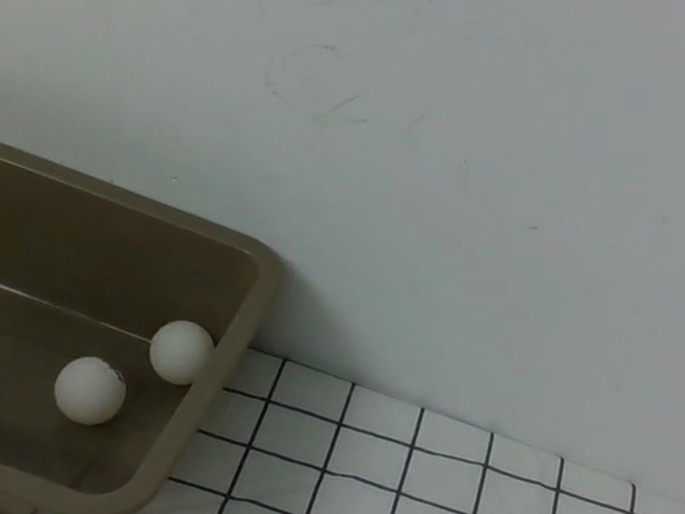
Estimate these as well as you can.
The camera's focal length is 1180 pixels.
### What's the depth of the spot at (26,89) in this frame? [cm]
72.7

### please estimate depth for the spot at (155,302)
[cm]
76.4

### How far is the spot at (302,268) away from the spot at (155,302)? [cm]
10.0

### I need to know: is the spot at (221,377) over 100 centimetres from the camera?
No

### Estimate how far from the lens the spot at (566,46) is. [cm]
58.9

### How far off is the spot at (651,408) from whoever took this picture? [cm]
71.3

### Camera-to-spot at (302,268) range? [cm]
74.0

### In this picture, how far from the camera is the spot at (568,308)? [cm]
68.8

